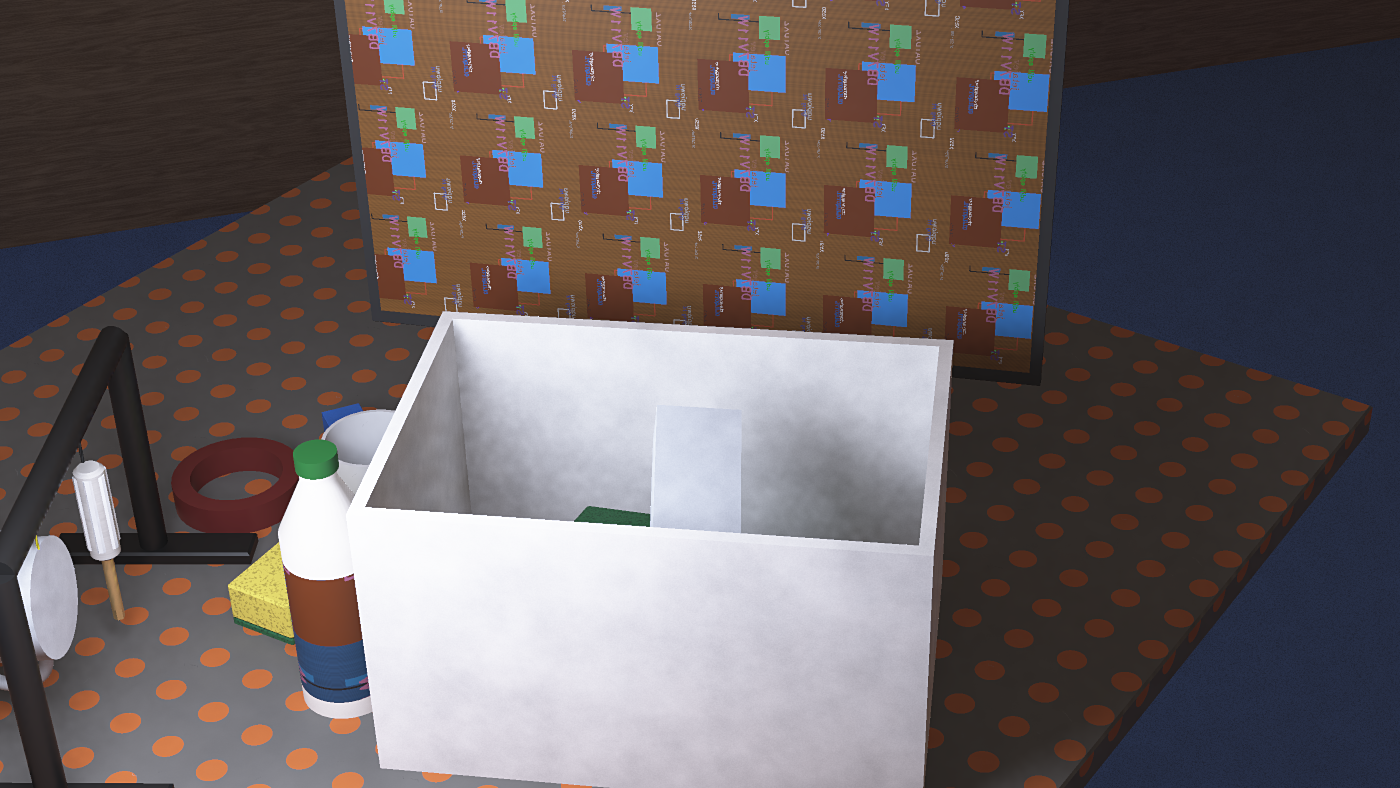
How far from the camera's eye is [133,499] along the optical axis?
170.9 cm

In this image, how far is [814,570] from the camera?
4.539 ft

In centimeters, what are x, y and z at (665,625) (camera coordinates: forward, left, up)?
(142.6, 2.3, -15.1)

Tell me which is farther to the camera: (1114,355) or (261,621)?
(1114,355)

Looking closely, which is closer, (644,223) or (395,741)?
(395,741)

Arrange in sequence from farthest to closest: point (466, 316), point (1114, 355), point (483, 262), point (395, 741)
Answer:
1. point (1114, 355)
2. point (483, 262)
3. point (466, 316)
4. point (395, 741)

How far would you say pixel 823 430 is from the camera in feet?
5.34

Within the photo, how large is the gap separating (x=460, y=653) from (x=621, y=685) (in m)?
0.11

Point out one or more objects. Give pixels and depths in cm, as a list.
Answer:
- screwdriver [99, 524]: 157.6 cm

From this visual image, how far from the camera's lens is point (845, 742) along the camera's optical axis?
57.40 inches

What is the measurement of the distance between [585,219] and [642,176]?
0.06 meters

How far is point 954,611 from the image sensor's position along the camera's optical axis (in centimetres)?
166.7

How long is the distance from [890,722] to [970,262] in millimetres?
383

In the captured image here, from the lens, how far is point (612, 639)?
1.44m

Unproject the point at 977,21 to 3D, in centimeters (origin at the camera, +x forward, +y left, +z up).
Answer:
(154.0, -19.6, 26.3)

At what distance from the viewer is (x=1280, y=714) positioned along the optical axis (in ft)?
9.38

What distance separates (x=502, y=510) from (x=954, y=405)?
1.421 ft

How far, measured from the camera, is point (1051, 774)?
151.3cm
